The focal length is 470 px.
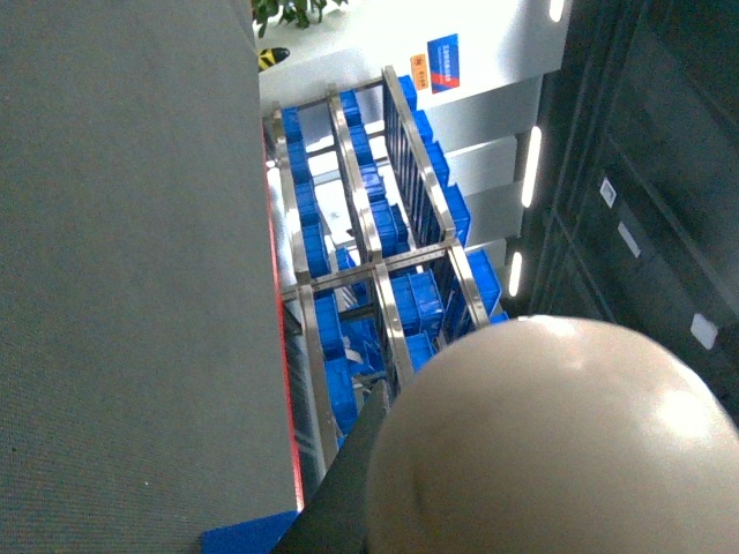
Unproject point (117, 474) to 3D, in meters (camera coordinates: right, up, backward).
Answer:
(-0.168, -0.121, -0.297)

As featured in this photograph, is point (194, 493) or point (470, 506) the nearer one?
point (470, 506)

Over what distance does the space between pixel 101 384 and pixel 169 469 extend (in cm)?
9.2

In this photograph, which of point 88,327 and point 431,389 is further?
point 88,327

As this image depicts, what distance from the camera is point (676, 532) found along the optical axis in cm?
6.0

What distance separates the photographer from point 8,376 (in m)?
0.240

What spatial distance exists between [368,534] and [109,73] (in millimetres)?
498

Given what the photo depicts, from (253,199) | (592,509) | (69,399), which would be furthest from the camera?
(253,199)

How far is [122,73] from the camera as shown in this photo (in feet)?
1.515

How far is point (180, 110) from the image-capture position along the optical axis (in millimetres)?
591

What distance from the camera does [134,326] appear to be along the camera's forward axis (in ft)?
1.188

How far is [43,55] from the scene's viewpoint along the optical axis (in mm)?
343

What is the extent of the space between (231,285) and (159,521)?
0.324 m

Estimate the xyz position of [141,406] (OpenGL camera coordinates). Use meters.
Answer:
(-0.175, -0.088, -0.342)

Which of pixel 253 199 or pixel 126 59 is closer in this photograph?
pixel 126 59

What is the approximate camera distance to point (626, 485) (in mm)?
62

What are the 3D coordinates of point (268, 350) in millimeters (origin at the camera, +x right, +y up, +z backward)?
(-161, -91, -678)

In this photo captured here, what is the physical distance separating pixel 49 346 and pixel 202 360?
0.633ft

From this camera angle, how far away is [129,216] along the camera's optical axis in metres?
0.400

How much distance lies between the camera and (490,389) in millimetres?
75

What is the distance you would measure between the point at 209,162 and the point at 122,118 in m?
0.207

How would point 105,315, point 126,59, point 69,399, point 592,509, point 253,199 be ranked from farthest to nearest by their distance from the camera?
point 253,199
point 126,59
point 105,315
point 69,399
point 592,509

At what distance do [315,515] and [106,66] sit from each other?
492 millimetres
